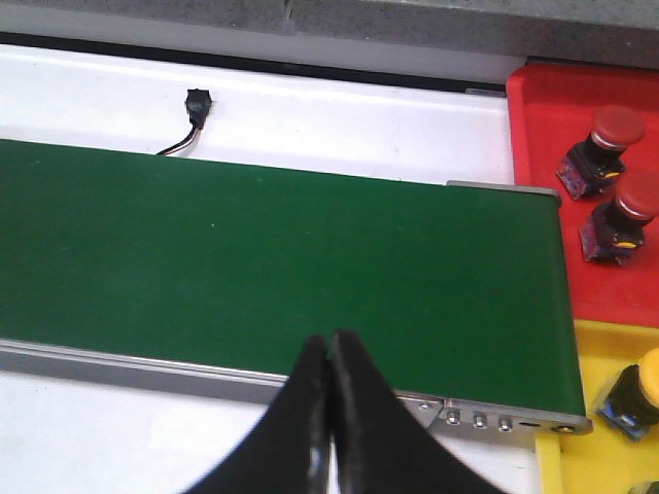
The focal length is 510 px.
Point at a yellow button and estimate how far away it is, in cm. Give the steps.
Position in the image: (649, 364)
Edges: (648, 352), (648, 400)
Apparent span = 400 − 352 = 48 px
Physical span ≈ 2.6 cm
Depth = focal length × physical span ÷ apparent span = 510 × 2.6 ÷ 48 = 27.6 cm
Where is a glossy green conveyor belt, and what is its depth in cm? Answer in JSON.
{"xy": [136, 254], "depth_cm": 32.6}
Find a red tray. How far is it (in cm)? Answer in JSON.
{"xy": [554, 100], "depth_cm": 48.2}
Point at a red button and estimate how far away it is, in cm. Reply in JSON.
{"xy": [619, 126], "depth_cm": 37.3}
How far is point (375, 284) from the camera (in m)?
0.316
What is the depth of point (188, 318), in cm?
30.4
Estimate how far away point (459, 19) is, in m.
0.426
